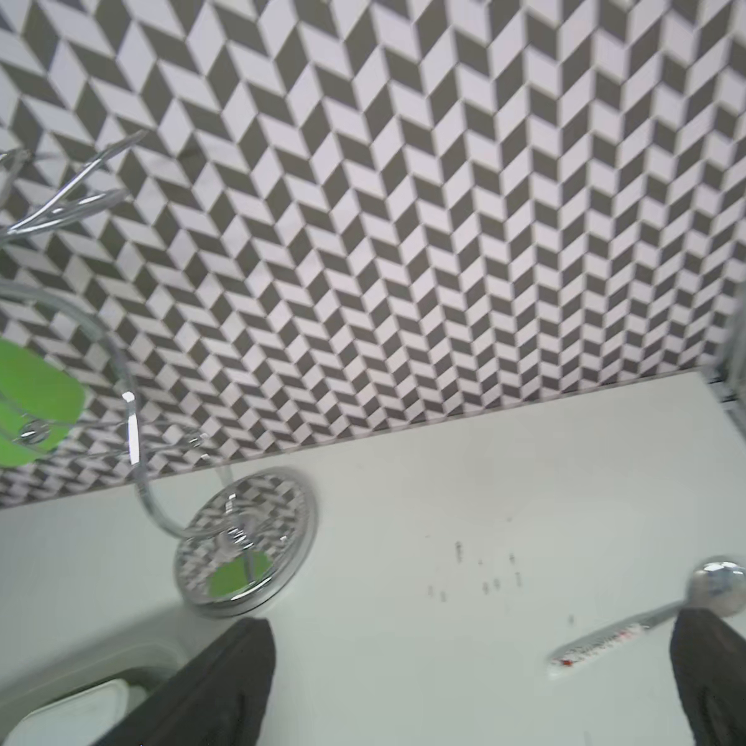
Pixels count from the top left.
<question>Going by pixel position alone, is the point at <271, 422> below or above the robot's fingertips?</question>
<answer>above</answer>
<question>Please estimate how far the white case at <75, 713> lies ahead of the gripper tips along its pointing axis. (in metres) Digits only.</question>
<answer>0.115</answer>
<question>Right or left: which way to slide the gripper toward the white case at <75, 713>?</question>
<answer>left</answer>
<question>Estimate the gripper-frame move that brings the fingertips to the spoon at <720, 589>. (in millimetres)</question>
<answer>right: 234; down: 210; forward: 180</answer>
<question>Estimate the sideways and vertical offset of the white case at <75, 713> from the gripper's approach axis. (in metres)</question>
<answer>left: 0.278; down: 0.263</answer>
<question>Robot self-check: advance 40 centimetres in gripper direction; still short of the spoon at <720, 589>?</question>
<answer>no</answer>
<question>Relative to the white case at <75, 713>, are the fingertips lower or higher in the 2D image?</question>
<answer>higher</answer>
